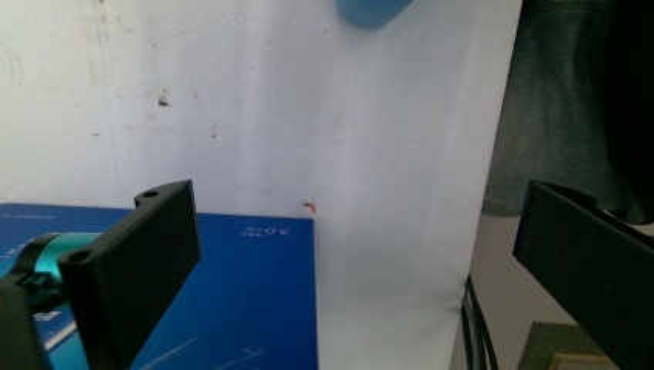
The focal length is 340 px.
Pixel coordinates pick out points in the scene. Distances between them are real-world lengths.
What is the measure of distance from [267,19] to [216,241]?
0.515 feet

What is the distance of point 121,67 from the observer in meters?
0.236

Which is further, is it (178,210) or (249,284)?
(249,284)

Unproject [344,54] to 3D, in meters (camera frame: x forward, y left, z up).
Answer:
(0.241, -0.012, 0.094)

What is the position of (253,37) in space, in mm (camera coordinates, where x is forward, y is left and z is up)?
(235, 52, 104)

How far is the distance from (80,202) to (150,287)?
9.59 inches

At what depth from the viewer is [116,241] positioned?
0.209ft

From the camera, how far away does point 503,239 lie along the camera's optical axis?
98.5 centimetres

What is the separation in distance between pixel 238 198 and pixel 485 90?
0.684ft

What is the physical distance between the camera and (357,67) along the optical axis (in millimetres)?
244

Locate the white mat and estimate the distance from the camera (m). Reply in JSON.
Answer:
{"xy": [309, 116], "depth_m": 0.252}

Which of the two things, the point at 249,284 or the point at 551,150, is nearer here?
the point at 249,284

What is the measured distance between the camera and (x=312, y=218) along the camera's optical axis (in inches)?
10.82

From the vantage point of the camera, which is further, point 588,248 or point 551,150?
point 551,150

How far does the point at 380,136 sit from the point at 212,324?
17.5cm

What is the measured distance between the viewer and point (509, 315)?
1073mm

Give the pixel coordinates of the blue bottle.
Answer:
(370, 13)

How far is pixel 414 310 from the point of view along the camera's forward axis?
0.306m

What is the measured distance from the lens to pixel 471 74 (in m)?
0.250
